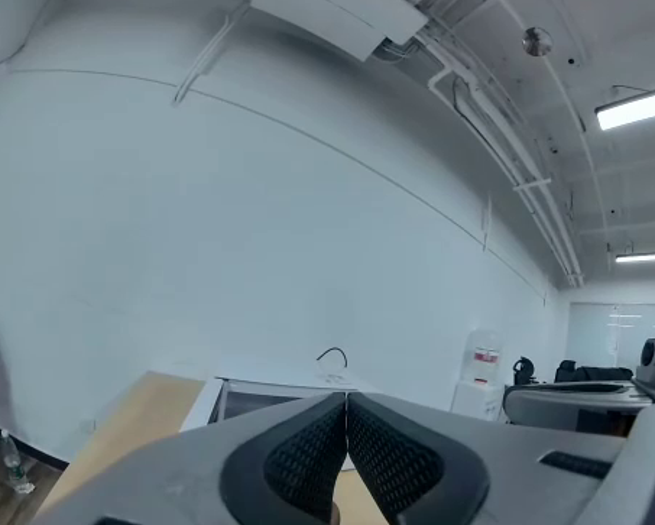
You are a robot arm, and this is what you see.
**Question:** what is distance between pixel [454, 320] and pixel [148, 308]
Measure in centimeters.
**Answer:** 181.9 centimetres

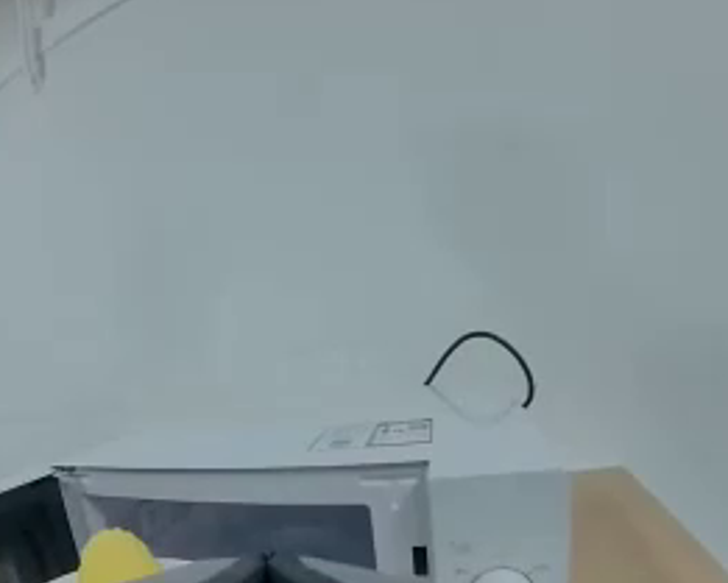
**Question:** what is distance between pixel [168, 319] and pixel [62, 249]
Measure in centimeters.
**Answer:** 38.4 centimetres

